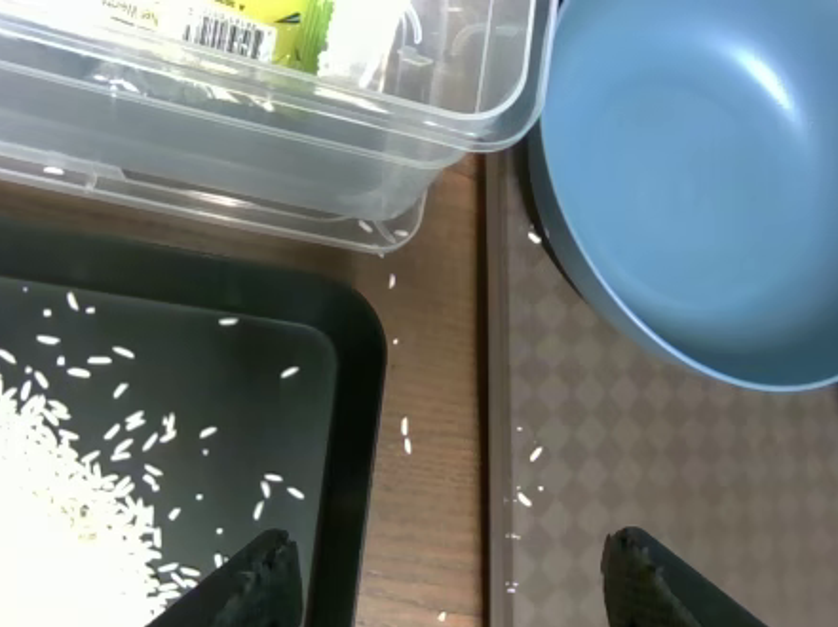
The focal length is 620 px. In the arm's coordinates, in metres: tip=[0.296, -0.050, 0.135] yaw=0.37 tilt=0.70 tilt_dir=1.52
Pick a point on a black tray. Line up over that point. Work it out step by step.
Black tray: at (297, 424)
Going straight down, the gripper lands at: (316, 497)
Error right in the picture ≈ -0.009 m
Error up in the picture ≈ 0.027 m
Picture right, in the arm's axes = (cos(yaw), sin(yaw)) = (cos(0.37), sin(0.37)) = (0.932, 0.362)
Picture up, in the arm's axes = (-sin(yaw), cos(yaw)) = (-0.362, 0.932)
Move = error right · picture right + error up · picture up = -0.009 · (0.932, 0.362) + 0.027 · (-0.362, 0.932) = (-0.018, 0.022) m
Goal = tip + move = (0.296, -0.050) + (-0.018, 0.022) = (0.278, -0.028) m
Distance to move = √((-0.018)² + 0.022²) = 0.028 m
Lined up before moving (within 0.02 m)? 0.028 ≥ 0.02, so no
